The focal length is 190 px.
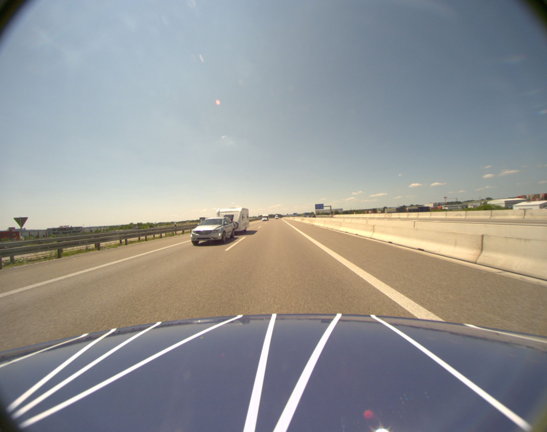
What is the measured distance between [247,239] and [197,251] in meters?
4.66

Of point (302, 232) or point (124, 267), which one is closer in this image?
point (124, 267)

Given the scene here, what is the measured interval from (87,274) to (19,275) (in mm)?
2468

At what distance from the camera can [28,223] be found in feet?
65.2

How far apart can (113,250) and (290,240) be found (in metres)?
10.8

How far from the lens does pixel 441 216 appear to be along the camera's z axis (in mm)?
33984

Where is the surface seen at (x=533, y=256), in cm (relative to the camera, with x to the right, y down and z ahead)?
(561, 83, 417)

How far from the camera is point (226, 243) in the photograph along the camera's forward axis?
12.5 m

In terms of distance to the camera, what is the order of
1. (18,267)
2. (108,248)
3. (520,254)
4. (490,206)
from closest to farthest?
(520,254), (18,267), (108,248), (490,206)

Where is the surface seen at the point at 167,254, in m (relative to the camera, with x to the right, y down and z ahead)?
(-5.14, 1.77, 9.22)

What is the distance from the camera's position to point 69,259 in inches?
357

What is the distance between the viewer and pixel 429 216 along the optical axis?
36649mm

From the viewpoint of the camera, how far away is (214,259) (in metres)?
7.69

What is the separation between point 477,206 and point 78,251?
4207 inches

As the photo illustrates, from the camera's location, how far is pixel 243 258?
7.74 m

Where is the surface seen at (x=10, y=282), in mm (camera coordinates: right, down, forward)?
(-7886, 1931, 5729)

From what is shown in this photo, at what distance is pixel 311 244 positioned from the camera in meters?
10.8

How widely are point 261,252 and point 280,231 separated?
1119 cm

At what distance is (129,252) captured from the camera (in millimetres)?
10332

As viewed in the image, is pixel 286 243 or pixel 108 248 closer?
pixel 286 243

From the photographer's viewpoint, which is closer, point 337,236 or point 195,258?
point 195,258

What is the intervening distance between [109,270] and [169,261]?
186cm

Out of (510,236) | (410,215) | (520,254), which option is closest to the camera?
(520,254)
